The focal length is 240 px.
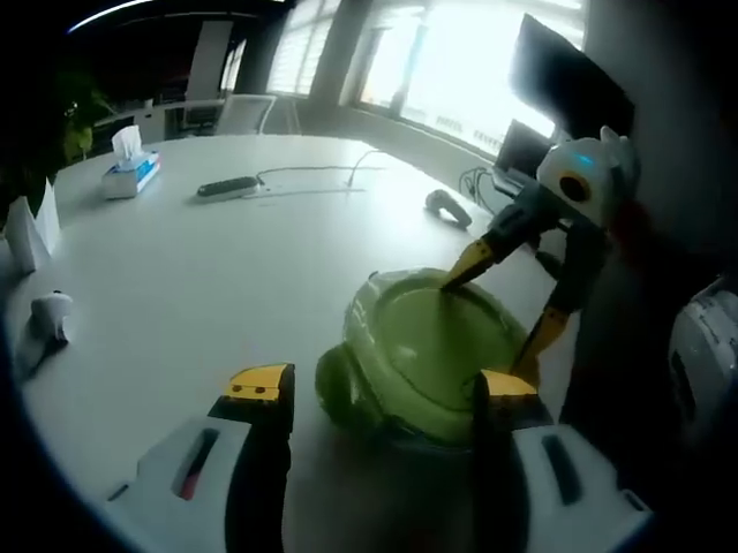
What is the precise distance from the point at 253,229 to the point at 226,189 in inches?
5.03

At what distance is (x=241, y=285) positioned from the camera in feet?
0.773

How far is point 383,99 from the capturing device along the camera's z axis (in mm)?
1651

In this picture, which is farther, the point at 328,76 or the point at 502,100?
the point at 328,76

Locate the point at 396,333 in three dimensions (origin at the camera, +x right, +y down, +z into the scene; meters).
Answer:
(0.014, 0.047, 0.162)

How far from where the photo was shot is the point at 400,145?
5.062 ft

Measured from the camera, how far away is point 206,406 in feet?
0.423

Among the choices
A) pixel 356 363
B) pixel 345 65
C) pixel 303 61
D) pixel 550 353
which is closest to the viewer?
pixel 356 363

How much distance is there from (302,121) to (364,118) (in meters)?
0.998

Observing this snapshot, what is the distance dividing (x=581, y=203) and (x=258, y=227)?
0.379 meters

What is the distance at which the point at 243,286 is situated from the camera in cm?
23.6

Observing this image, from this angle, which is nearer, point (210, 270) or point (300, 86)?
point (210, 270)

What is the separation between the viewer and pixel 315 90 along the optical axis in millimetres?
2009

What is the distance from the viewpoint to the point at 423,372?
0.468ft

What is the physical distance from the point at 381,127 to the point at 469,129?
26.70 inches

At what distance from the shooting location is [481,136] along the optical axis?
1212mm

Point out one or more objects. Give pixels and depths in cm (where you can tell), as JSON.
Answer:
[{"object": "dark remote-like bar", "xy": [228, 186], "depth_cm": 36.7}, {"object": "food storage container", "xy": [427, 357], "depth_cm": 15.4}, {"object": "tissue box", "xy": [125, 175]}, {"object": "white table", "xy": [196, 288], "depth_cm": 20.8}]

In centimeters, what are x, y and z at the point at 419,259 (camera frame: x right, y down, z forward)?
(6.9, -0.8, 38.3)
